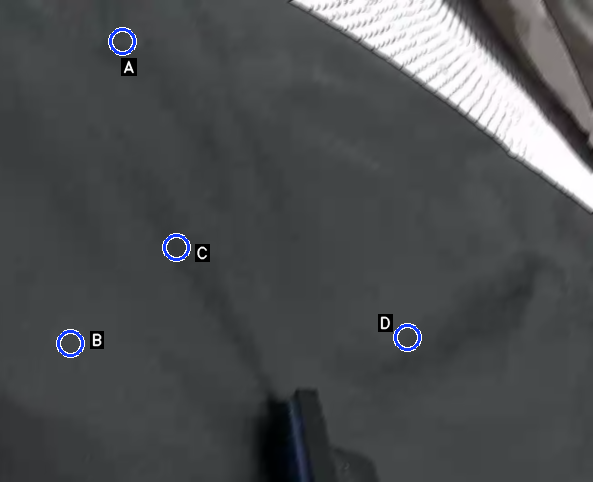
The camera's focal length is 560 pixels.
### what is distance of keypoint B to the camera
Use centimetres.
roughly 10.6 centimeters

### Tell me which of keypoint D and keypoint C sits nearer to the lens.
keypoint C

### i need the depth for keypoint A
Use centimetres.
roughly 16.5 centimeters

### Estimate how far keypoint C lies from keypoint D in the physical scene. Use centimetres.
roughly 8.9 centimeters

